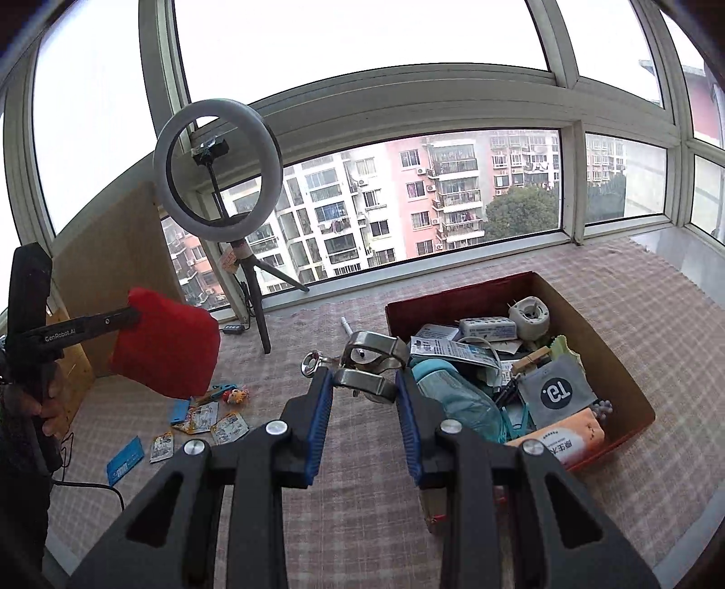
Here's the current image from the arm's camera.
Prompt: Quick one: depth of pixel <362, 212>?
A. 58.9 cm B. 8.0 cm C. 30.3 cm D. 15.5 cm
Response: A

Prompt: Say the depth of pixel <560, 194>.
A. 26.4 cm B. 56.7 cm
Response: B

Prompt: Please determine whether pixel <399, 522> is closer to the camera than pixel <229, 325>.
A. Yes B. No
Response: A

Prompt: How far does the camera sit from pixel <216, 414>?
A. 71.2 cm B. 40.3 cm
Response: B

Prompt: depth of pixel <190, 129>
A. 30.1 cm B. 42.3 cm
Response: B

